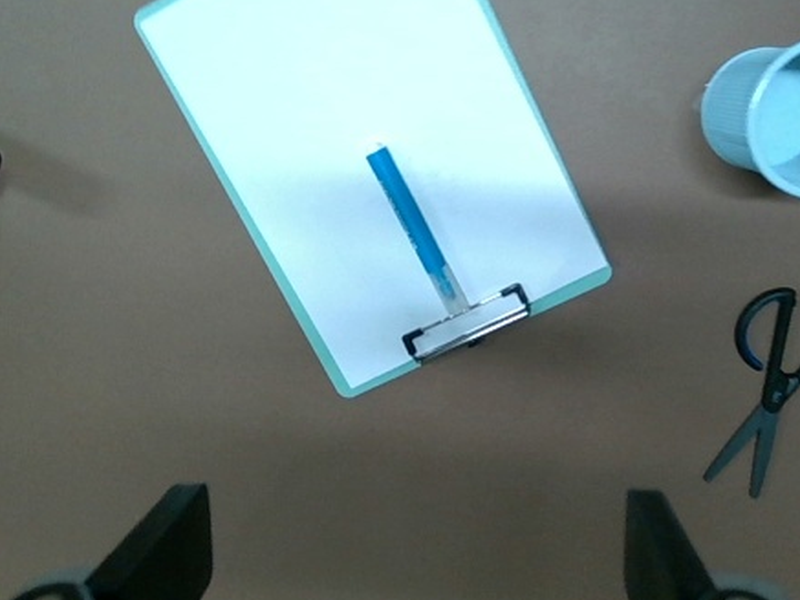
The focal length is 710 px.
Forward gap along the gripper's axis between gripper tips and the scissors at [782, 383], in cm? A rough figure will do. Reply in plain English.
In the gripper's forward direction, the gap from the tips to the scissors at [782, 383] measures 34 centimeters.
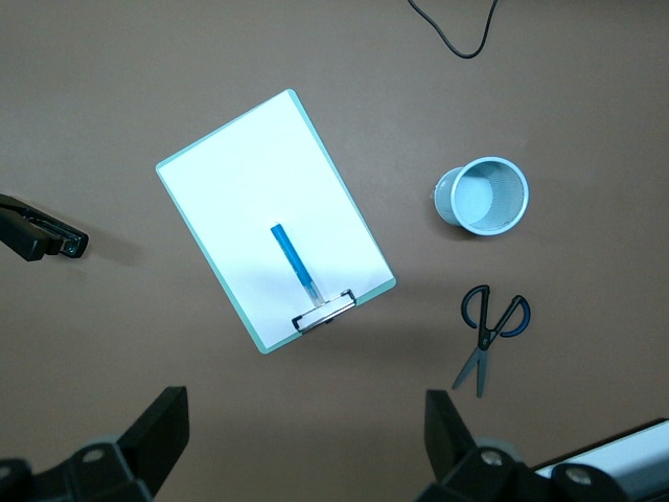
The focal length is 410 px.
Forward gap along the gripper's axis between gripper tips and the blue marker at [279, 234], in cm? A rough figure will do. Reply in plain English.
In the gripper's forward direction, the gap from the tips to the blue marker at [279, 234] measures 40 centimeters.
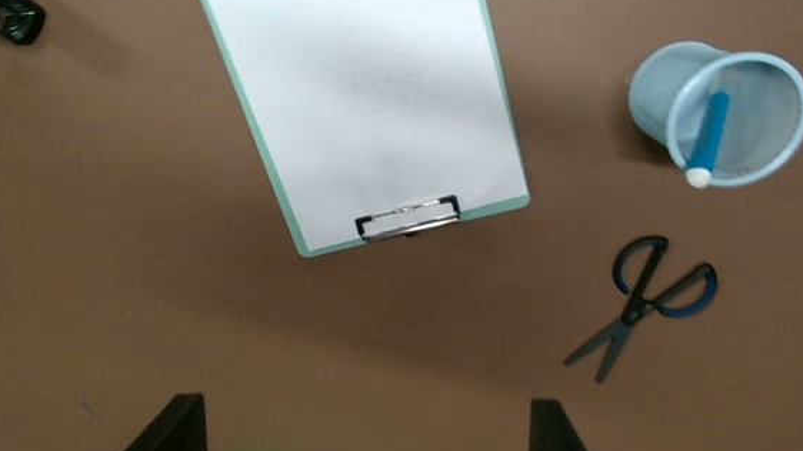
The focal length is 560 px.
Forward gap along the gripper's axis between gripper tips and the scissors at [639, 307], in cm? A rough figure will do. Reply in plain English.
In the gripper's forward direction, the gap from the tips to the scissors at [639, 307] measures 34 centimeters.
